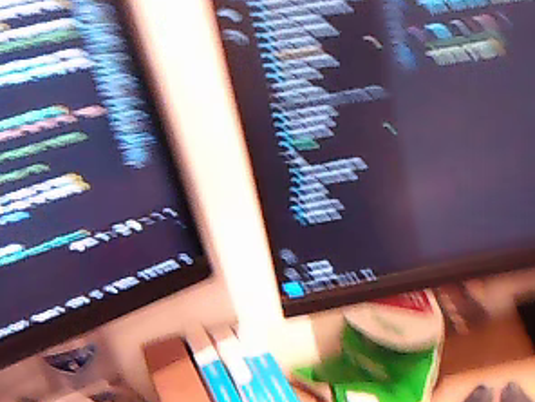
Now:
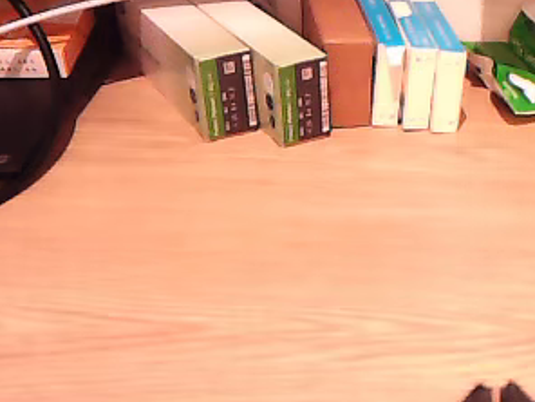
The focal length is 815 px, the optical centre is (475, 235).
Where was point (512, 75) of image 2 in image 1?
[350, 393]
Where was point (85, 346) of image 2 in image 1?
out of view
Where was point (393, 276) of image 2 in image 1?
out of view
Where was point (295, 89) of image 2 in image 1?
out of view
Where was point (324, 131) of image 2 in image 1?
out of view
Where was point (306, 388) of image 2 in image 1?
out of view
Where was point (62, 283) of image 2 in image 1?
out of view
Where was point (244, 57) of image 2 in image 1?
out of view
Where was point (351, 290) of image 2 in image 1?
out of view
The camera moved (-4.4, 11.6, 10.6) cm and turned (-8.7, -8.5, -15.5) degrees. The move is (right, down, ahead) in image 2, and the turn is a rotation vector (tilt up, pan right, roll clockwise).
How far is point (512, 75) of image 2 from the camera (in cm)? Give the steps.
In image 1: (350, 393)
Lens distortion: small
Without the rotation = (350, 393) rotated by (8.7, 8.5, 15.5) degrees = (452, 245)
Parallax in y = 245 − 75 = 170 px
Pixels from centre = 245 − 235 = 10 px
Depth = (focal length × move down − pixels from centre × move ahead) ÷ parallax = (815 × 11.6 − 10 × 10.6) ÷ 170 = (9454 − 106) ÷ 170 = 9348 ÷ 170 = 55.0 cm
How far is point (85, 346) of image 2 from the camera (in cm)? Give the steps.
In image 1: out of view, so can't triangulate
Depth by eye ≈ 32.2 cm
